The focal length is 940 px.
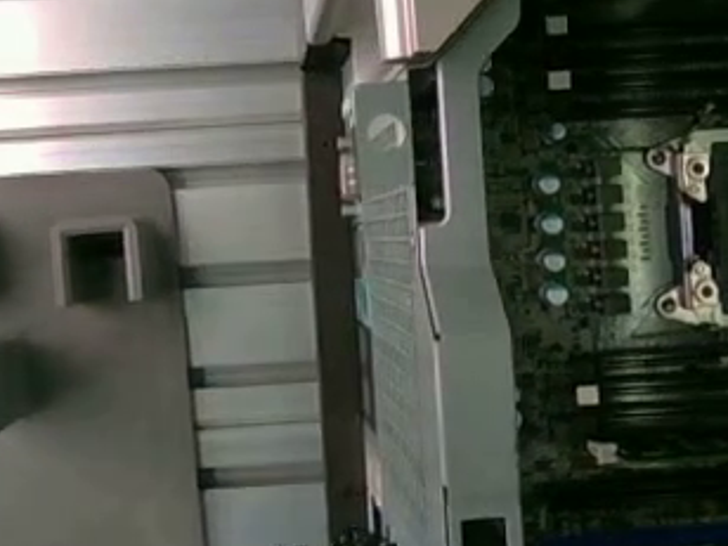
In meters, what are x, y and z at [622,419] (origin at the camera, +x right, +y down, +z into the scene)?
(0.095, 0.054, 0.364)

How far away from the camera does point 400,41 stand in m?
0.212

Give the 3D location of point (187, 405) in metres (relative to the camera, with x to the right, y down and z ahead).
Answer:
(-0.069, 0.051, 0.364)

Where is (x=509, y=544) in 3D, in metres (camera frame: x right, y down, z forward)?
(0.031, 0.059, 0.211)

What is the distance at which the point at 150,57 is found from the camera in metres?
0.362

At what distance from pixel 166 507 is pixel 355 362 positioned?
0.306ft

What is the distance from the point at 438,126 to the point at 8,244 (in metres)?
0.206

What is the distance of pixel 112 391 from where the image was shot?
36.0cm

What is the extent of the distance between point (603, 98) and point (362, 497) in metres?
0.176

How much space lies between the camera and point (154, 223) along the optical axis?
1.185ft

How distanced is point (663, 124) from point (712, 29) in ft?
0.135

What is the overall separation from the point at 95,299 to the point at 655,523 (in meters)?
0.228

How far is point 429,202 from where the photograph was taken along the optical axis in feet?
0.728

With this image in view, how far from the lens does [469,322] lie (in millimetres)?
209

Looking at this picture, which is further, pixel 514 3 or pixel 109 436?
pixel 109 436

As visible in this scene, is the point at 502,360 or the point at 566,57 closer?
the point at 502,360

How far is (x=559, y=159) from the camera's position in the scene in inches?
14.30

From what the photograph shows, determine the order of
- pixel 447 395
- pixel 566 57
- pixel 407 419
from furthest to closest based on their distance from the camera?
pixel 566 57 → pixel 407 419 → pixel 447 395

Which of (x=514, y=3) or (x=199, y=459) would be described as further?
(x=199, y=459)

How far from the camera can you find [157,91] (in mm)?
363

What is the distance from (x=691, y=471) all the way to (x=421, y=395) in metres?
0.188

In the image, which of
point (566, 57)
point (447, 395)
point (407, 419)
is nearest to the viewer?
point (447, 395)

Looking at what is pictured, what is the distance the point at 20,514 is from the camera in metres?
0.357
